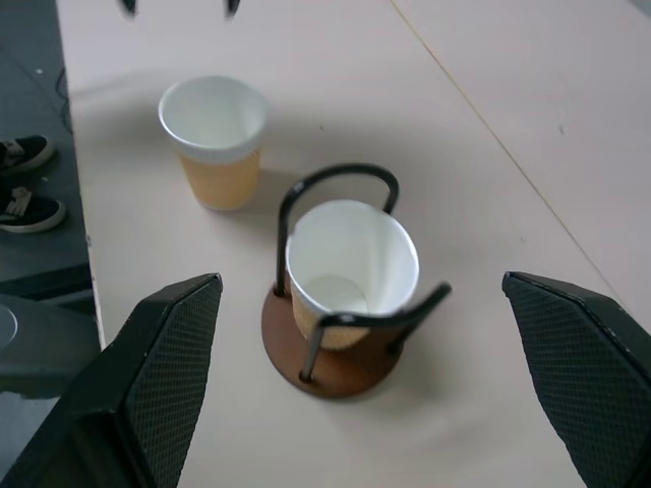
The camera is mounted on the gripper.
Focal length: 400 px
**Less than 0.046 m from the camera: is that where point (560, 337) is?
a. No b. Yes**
a

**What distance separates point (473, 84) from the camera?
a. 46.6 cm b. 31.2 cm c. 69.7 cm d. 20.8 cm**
a

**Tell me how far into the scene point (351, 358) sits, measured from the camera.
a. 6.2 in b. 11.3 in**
b

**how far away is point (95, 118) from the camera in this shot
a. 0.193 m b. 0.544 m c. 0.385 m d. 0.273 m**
c

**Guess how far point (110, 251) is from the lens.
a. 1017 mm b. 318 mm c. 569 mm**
b

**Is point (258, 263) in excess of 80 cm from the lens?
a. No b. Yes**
a

